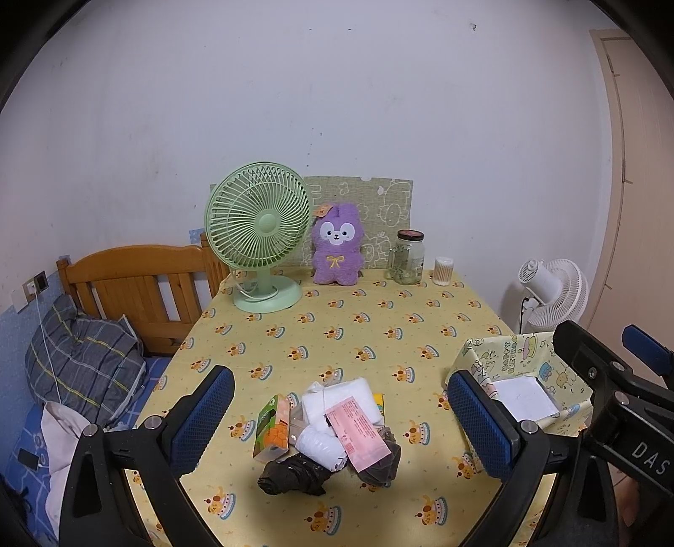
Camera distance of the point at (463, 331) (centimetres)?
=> approximately 49.4 centimetres
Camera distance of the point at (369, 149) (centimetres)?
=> approximately 63.3 centimetres
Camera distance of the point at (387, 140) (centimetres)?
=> approximately 62.1 centimetres
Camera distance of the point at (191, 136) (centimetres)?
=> approximately 56.5 centimetres
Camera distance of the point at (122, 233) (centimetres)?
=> approximately 66.6 centimetres
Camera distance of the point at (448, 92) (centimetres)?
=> approximately 54.4 centimetres
